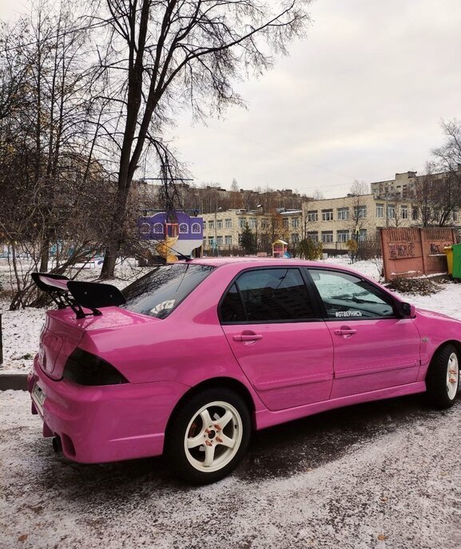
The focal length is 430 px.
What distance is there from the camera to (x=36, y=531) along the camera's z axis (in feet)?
7.87

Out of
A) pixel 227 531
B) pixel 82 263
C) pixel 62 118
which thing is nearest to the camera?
pixel 227 531

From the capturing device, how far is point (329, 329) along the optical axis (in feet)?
11.3

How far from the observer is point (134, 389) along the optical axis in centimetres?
257

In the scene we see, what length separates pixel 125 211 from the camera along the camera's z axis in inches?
393

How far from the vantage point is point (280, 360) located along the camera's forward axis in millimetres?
3129

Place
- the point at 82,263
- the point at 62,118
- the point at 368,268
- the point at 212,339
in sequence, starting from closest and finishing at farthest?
the point at 212,339, the point at 82,263, the point at 62,118, the point at 368,268

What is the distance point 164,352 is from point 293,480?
4.19ft

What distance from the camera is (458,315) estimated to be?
9.34 m

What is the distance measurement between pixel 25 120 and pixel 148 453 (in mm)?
11310

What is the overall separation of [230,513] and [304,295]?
5.46 ft

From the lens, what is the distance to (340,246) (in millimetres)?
76062

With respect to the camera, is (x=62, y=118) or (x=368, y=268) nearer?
(x=62, y=118)

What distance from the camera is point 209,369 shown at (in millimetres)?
2797

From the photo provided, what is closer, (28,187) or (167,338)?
(167,338)

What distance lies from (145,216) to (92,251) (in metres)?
2.77

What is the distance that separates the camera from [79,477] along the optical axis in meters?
3.00

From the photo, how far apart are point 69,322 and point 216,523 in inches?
60.6

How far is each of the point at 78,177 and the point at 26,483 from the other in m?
9.29

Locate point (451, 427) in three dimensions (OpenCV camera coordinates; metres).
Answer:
(1.96, 1.36, 3.83)

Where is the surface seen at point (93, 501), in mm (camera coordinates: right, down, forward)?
(-853, 1419, 2703)

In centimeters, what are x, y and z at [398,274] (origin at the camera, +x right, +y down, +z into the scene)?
(565, 1, 1457)

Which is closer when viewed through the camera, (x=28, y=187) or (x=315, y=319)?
(x=315, y=319)
